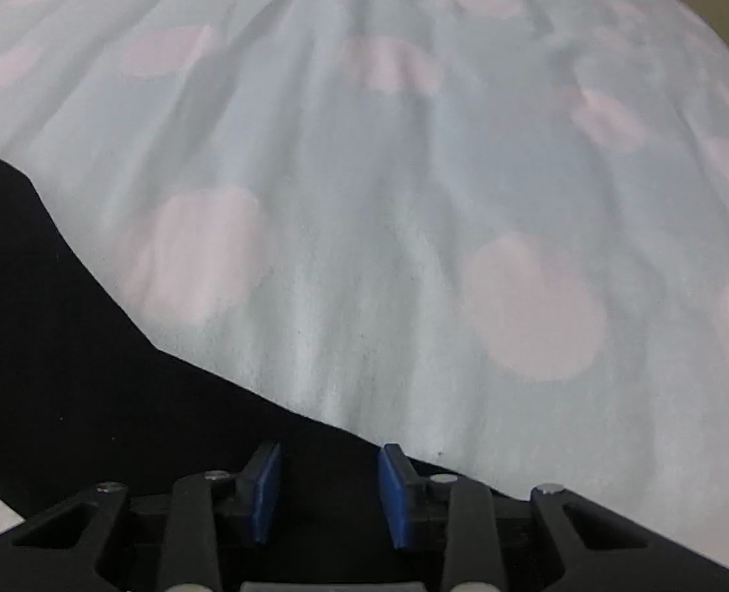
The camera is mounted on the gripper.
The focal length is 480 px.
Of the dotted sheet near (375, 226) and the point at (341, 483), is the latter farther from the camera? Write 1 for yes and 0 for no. 0
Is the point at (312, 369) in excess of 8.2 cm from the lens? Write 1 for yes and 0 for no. 1
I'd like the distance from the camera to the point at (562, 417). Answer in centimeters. 16.8 cm.
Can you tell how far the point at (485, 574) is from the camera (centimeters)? It's roughly 5.9 cm from the lens.
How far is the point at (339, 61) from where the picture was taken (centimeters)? I'd estimate 27.8 cm.
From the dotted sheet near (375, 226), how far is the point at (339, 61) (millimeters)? Somewhere around 137 mm.
